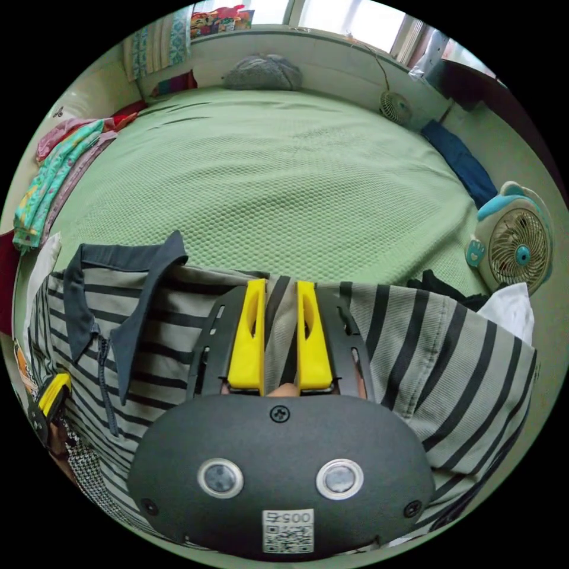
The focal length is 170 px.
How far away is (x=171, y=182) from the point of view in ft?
0.638

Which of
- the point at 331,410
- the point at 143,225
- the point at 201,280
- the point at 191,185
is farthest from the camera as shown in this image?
the point at 191,185

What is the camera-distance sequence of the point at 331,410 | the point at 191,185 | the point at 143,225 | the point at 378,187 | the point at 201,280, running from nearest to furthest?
the point at 331,410 → the point at 201,280 → the point at 143,225 → the point at 191,185 → the point at 378,187

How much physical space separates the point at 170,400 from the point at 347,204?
1.084 ft

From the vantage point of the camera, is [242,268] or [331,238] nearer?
[242,268]

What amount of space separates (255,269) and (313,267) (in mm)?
64

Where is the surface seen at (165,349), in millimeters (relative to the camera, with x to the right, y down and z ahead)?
(-114, 58, 126)

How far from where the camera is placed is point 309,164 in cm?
23.4

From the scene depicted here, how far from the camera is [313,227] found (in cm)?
19.9

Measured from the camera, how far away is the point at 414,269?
0.588 feet

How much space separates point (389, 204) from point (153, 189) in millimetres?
396

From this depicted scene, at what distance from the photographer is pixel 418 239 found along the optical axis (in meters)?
0.194

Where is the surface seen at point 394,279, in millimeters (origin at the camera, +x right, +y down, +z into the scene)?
(124, -10, 166)

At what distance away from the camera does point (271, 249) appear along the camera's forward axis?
0.604 ft

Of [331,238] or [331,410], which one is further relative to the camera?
[331,238]

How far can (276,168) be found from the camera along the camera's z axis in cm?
22.2

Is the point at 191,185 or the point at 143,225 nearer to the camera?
the point at 143,225

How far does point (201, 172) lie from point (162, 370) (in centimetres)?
27.7

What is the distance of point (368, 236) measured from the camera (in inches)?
8.03

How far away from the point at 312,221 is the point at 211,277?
0.138m

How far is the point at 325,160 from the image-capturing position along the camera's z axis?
245 millimetres

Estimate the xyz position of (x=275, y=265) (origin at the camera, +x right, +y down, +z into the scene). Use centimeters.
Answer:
(-1.2, -2.5, 17.9)

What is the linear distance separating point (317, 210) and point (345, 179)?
9.7 cm
